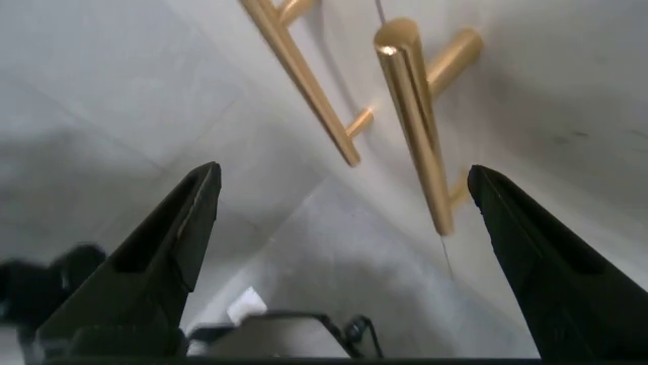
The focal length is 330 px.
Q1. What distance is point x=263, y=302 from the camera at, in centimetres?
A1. 85.1 cm

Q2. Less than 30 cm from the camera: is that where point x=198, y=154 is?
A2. nope

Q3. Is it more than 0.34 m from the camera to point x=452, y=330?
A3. yep

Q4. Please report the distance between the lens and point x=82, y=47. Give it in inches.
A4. 18.1 in

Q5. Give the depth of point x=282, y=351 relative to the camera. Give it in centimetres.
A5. 57.3 cm

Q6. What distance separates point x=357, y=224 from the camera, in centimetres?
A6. 81.7 cm

